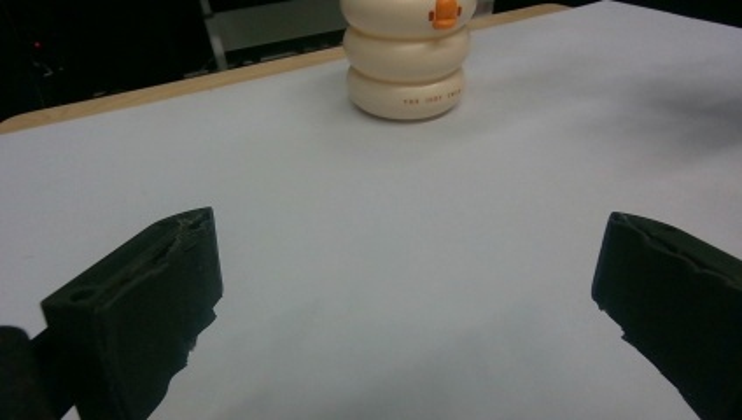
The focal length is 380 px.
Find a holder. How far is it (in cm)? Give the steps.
Location: (406, 65)
Edges: (349, 60), (464, 60)
Span in the image = 464 − 349 = 115 px
Physical span ≈ 8.9 cm
Depth = focal length × physical span ÷ span in the image = 380 × 8.9 ÷ 115 = 29.4 cm
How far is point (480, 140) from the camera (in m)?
0.290
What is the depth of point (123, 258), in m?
0.067
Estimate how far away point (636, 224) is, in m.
0.078
